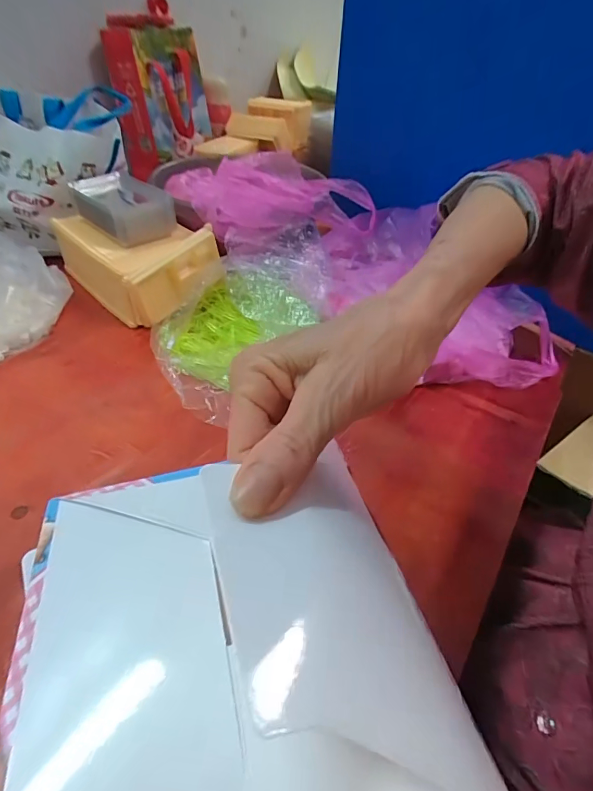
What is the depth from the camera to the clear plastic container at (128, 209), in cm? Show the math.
Edge pixels: (74, 204), (173, 204)
Actual size across the view ≈ 13.5 cm
Apparent size = 173 - 74 = 99 px
Focal length ≈ 410 px
Depth = focal length * actual size / apparent size = 410 * 13.5 / 99 = 55.9 cm
